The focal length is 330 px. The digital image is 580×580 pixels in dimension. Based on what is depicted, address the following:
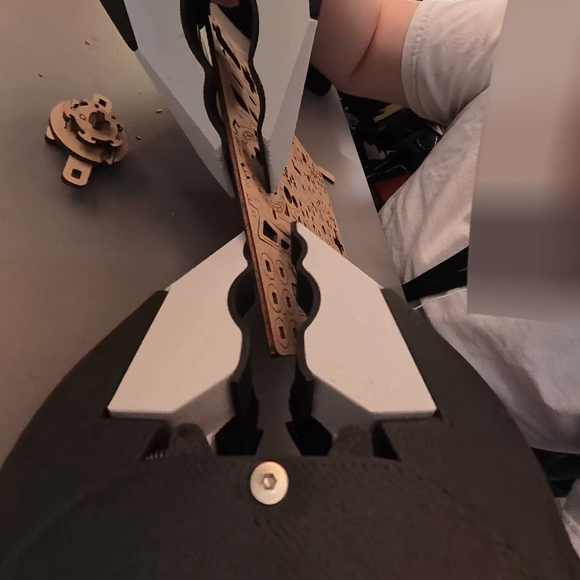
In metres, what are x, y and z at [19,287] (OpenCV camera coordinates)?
(-0.094, -0.001, 0.110)

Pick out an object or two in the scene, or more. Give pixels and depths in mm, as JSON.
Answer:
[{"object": "wooden parts sheet", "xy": [275, 293], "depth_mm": 116}]

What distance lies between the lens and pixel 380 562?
4.7cm

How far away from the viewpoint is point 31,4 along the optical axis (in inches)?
5.59

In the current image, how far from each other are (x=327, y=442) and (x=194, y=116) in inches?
6.90

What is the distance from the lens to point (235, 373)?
7.3 centimetres

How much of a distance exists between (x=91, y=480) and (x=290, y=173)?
16.8cm

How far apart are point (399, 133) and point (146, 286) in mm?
1717

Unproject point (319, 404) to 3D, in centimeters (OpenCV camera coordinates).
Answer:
(0.6, 2.4, 7.4)

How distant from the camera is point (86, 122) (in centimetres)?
12.5

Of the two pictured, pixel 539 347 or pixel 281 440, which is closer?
pixel 281 440

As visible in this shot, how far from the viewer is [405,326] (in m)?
0.085

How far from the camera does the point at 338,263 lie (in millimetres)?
107

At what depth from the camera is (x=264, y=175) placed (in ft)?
0.441

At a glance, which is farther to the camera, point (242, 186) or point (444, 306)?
point (444, 306)

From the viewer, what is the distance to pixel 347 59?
0.338 metres

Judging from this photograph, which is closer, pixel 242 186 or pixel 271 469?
pixel 271 469

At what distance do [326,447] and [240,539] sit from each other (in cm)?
15.2
